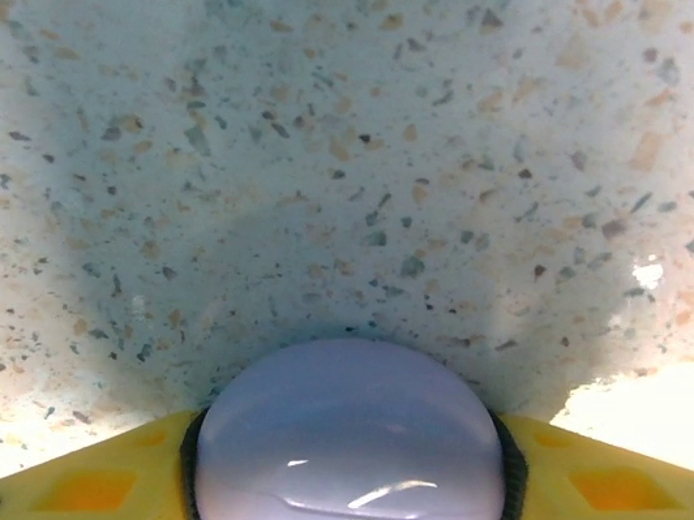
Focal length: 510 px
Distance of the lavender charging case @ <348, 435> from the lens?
7.2 cm
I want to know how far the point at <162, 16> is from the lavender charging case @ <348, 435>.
6.0 cm
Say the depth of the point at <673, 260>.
7.4 cm
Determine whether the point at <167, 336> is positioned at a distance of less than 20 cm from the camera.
Yes
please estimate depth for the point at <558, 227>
7.3 cm
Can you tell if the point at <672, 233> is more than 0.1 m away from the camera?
No
